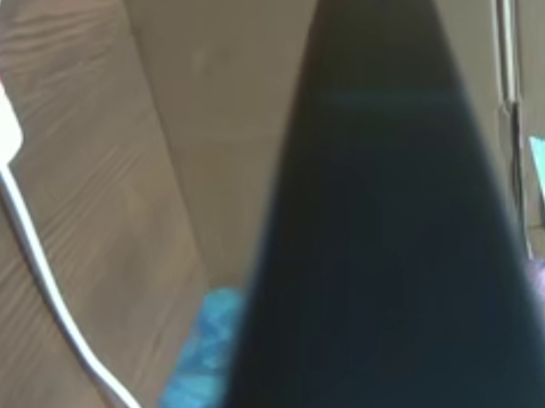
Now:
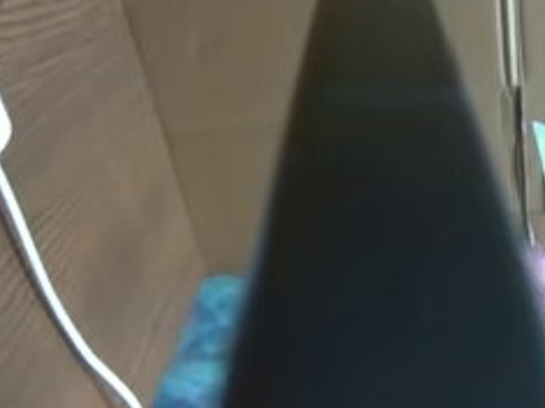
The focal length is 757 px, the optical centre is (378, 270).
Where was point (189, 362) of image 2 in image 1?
[190, 376]
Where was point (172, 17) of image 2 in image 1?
[178, 34]
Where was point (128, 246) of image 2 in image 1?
[133, 256]
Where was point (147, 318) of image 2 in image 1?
[150, 328]
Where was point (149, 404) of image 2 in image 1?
out of view
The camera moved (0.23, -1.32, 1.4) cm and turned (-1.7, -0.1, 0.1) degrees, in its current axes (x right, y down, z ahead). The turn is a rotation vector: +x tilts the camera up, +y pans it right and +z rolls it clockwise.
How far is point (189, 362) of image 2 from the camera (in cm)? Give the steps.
Match in image 1: (190, 376)
Lens distortion: small
With the camera's turn undone = (190, 376) rotated by (1.7, 0.1, -0.1) degrees = (192, 353)
Shift in y = 353 − 362 = -9 px, too small to triangulate
Depth by eye ≈ 94.6 cm
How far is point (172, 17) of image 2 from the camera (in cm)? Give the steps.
Match in image 1: (178, 34)
Lens distortion: small
With the camera's turn undone = (178, 34) rotated by (1.7, 0.1, -0.1) degrees = (177, 10)
Shift in y = 10 − 17 = -7 px, too small to triangulate
Depth by eye ≈ 88.0 cm
